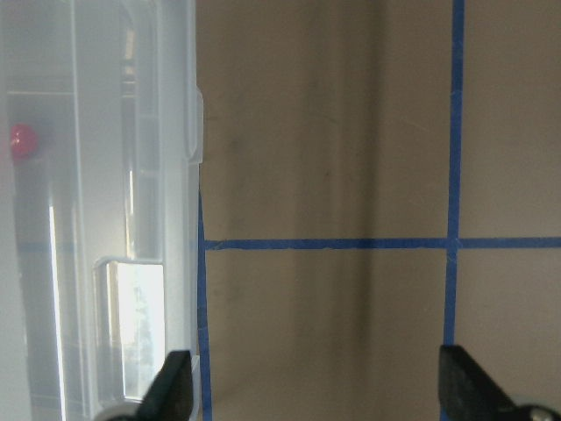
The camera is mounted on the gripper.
Compute the depth of the surface at (405, 345) in camera coordinates. [mm]

Close to 392 millimetres.

Distance of the surface at (202, 261) from the lens in mm?

Its depth is about 393 millimetres.

Check whether the distance from the camera to the surface at (515, 39) exceeds 760 millimetres. Answer yes or no.

no

How far is it from the surface at (202, 261) over to the surface at (405, 345) in mm?

Around 211 millimetres.

distance from camera to the surface at (229, 376) in mm?

It's 407 millimetres away.

How far does the camera sit from the surface at (365, 187) in mm?

It's 375 millimetres away.

